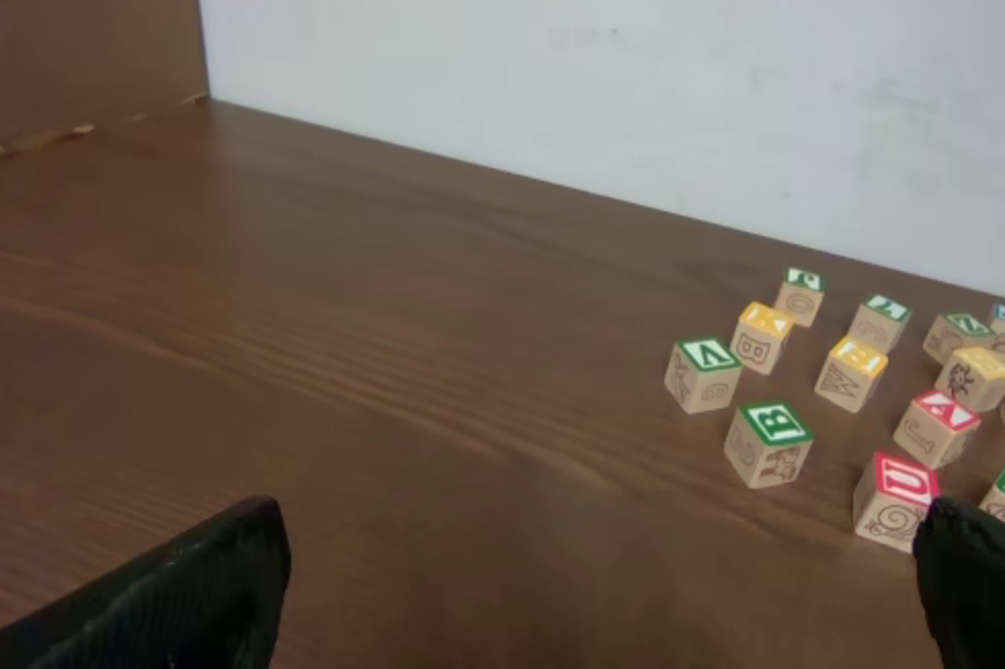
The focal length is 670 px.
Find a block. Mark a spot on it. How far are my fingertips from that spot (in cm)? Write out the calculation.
Where the fingertips would meet: at (590, 536), depth ≈ 9.5 cm
Block: at (768, 442), depth ≈ 32.5 cm
Ahead = object depth - fingertip depth = 32.5 - 9.5 = 23.0 cm
Right of the fingertips ≈ 8.4 cm
Down from the fingertips ≈ 3.5 cm
Total distance = √(ahead² + right² + down²) = √(23.0² + 8.4² + 3.5²) = 24.7 cm
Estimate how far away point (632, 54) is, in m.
0.57
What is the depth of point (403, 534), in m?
0.28
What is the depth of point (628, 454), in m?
0.35
